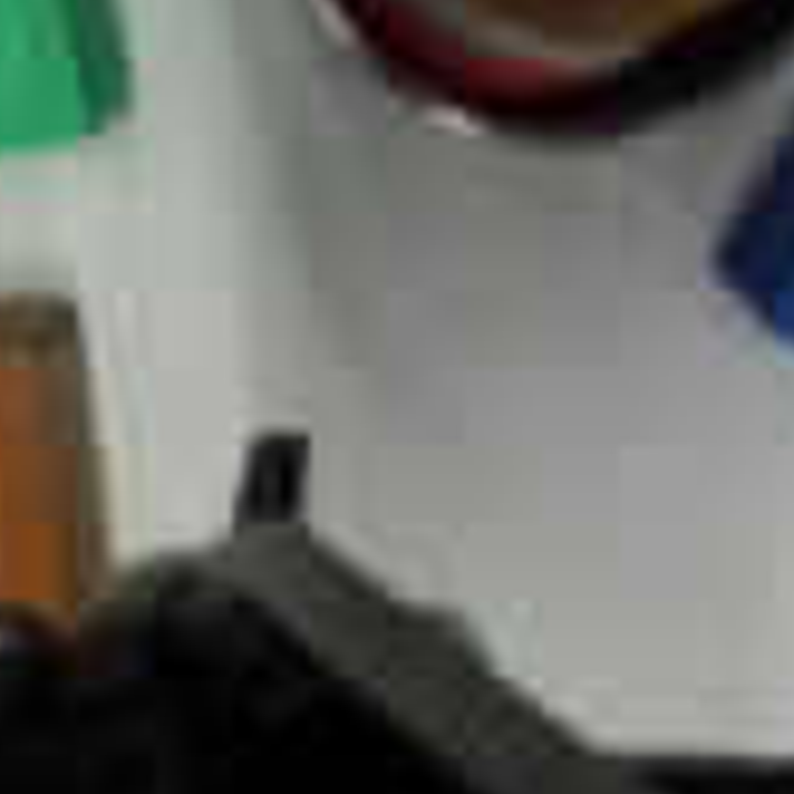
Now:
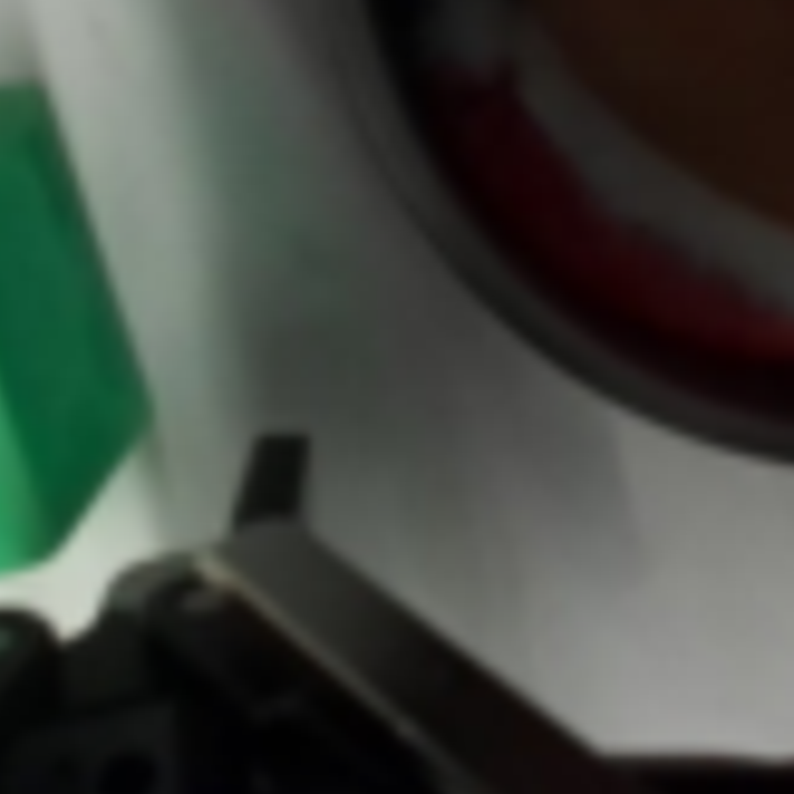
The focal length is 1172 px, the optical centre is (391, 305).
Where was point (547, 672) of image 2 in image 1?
[353, 291]
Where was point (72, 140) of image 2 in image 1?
out of view
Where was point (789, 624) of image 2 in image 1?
[498, 277]
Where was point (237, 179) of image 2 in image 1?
out of view
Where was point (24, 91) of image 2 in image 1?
out of view
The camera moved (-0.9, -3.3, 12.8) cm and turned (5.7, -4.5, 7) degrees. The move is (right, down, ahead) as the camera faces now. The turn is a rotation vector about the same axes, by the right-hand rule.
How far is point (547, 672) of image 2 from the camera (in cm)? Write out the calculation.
In image 1: (353, 291)
Lens distortion: small
With the camera's turn undone = (353, 291) rotated by (-5.7, 4.5, -7) degrees = (451, 407)
Parallax in y = 407 − 672 = -265 px
Pixels from centre = 407 − 305 = 102 px
Depth = (focal length × move down − pixels from centre × move ahead) ÷ parallax = (1172 × (-3.3) − 102 × 12.8) ÷ (-265) = (-3867.6 − 1305.6) ÷ (-265) = -5173.2 ÷ (-265) = 19.5 cm
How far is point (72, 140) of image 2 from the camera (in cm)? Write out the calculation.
In image 1: out of view, so can't triangulate
Depth ≈ 17.7 cm
